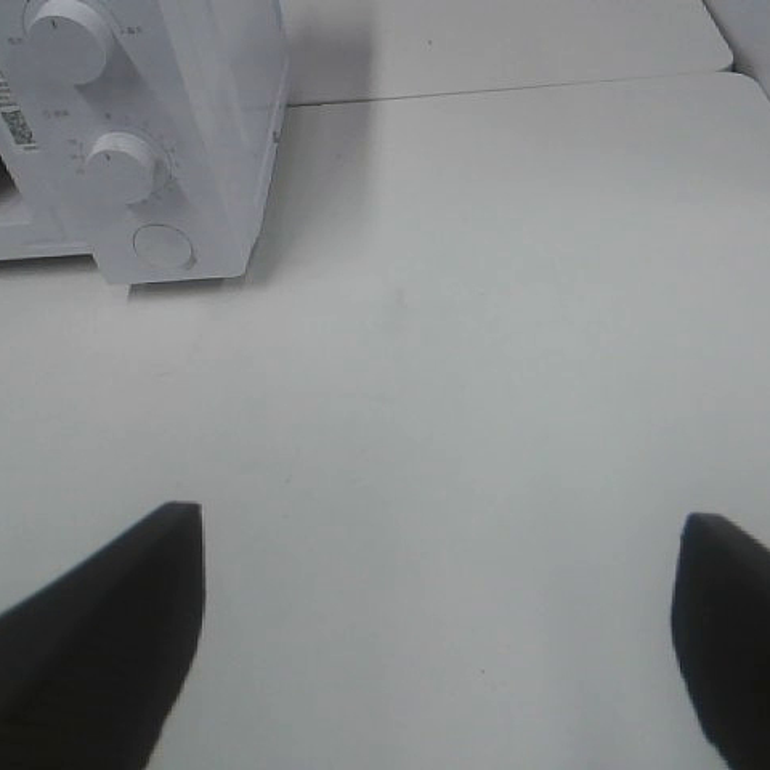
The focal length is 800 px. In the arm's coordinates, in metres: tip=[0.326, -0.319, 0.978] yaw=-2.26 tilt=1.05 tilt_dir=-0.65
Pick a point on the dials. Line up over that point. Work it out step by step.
Dials: at (122, 161)
Where the gripper would land: below the picture
Error right in the picture ≈ -0.184 m
Error up in the picture ≈ 0.321 m
Picture right, in the arm's axes = (cos(yaw), sin(yaw)) = (cos(-2.26), sin(-2.26)) = (-0.636, -0.772)
Picture up, in the arm's axes = (-sin(yaw), cos(yaw)) = (0.772, -0.636)
Move = error right × picture right + error up × picture up = -0.184 × (-0.636, -0.772) + 0.321 × (0.772, -0.636) = (0.365, -0.062) m
Goal = tip + move = (0.326, -0.319) + (0.365, -0.062) = (0.691, -0.381) m
Length of the move = √(0.365² + (-0.062)²) = 0.370 m
Already lined up (within 0.02 m)? 0.370 ≥ 0.02, so no
